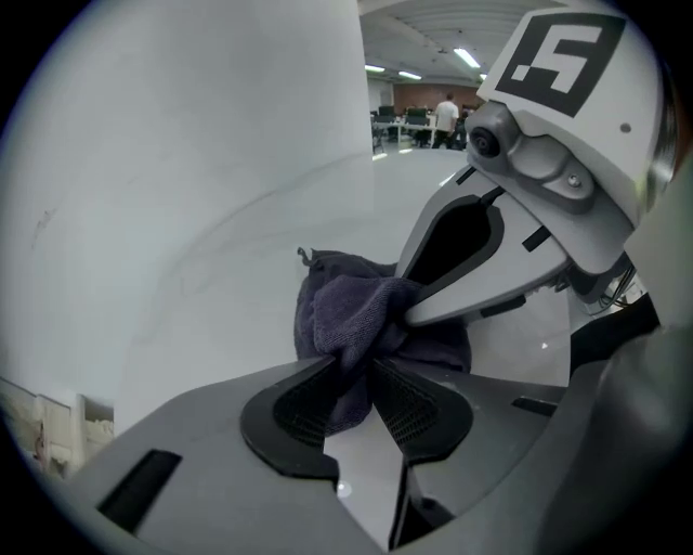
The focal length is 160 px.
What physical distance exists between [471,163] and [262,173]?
1.214 ft

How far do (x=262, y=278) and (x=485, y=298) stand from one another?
0.703 feet

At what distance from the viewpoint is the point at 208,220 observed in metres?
0.261

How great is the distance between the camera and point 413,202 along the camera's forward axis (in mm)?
262

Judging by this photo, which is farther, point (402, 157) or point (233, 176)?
point (402, 157)

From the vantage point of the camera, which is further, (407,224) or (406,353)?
(407,224)

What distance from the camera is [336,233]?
0.744 feet

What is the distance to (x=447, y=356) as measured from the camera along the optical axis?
0.315 ft

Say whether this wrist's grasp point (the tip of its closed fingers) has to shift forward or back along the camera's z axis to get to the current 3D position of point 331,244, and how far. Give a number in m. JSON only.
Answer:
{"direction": "forward", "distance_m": 0.103}

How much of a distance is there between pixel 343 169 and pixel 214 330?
42.8cm

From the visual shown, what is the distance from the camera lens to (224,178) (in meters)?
0.243

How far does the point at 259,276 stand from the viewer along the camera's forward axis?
193mm

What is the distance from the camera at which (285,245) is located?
0.222 m

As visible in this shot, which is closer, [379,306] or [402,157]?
[379,306]

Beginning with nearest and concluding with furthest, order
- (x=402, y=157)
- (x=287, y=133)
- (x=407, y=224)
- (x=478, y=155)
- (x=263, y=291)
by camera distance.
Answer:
(x=478, y=155) → (x=263, y=291) → (x=407, y=224) → (x=287, y=133) → (x=402, y=157)

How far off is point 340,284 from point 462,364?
10.5 centimetres

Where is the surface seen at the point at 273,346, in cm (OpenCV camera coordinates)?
(-7.3, 6.7, 14.0)

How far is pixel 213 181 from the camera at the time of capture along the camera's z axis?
231mm

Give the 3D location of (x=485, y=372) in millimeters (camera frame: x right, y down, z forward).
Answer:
(119, 86, 108)

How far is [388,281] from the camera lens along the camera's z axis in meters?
0.107

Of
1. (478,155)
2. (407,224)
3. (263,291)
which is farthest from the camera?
(407,224)

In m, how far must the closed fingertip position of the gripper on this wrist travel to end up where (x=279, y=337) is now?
0.084

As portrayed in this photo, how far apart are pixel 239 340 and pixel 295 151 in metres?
0.387

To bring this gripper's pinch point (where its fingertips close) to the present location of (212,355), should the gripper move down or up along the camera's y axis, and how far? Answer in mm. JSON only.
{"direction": "down", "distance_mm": 31}

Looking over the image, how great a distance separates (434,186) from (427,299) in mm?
312

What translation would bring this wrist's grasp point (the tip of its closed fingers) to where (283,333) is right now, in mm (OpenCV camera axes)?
(-73, 2, 37)

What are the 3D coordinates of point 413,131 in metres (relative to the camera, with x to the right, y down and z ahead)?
(1.771, -4.113, 3.611)
